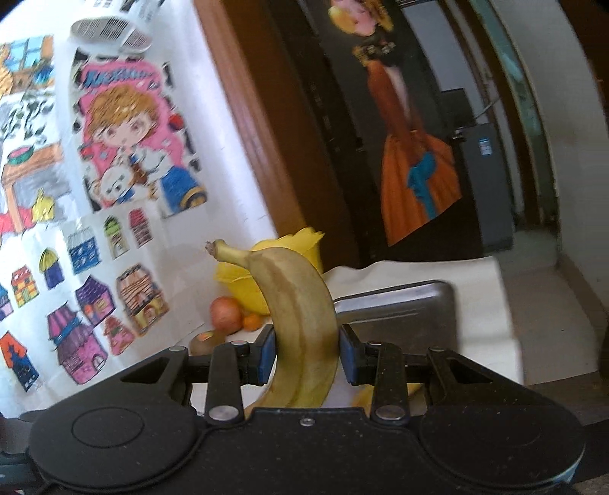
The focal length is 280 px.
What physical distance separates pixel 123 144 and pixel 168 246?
210 millimetres

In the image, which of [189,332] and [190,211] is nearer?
[189,332]

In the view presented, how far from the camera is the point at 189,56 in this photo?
0.522m

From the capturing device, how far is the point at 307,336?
121 mm

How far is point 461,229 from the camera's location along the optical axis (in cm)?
117.3

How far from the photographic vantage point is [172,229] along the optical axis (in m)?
0.483

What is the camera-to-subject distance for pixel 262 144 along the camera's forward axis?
55.2 cm

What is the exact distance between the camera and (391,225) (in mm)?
877

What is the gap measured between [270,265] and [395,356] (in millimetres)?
75

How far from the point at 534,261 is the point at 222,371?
1.905 m

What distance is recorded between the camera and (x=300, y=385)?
11.4 centimetres

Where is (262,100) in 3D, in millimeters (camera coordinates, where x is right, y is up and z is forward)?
(-93, 344, 532)

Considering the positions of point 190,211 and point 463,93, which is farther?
point 463,93

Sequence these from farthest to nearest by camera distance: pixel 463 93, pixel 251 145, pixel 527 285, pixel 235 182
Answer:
pixel 463 93, pixel 527 285, pixel 235 182, pixel 251 145

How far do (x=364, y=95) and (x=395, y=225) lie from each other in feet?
1.447

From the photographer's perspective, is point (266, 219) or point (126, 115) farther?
point (266, 219)

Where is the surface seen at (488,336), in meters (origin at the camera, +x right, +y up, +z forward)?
(0.198, -0.081, 0.257)

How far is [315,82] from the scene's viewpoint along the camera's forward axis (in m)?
0.692

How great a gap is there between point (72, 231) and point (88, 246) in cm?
3.6

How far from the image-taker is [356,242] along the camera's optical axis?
815mm

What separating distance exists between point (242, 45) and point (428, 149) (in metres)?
0.803

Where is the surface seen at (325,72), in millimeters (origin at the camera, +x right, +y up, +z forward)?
(56, 559, 708)

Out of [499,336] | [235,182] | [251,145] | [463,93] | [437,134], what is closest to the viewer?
[499,336]
